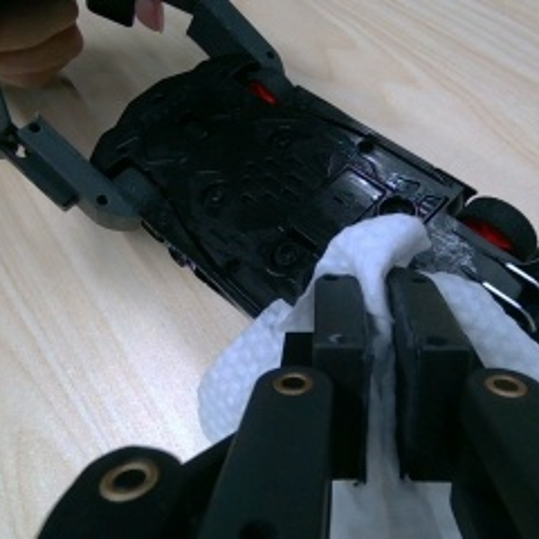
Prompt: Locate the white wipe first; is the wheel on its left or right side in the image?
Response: Right.

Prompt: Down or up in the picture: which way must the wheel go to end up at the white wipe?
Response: Down.

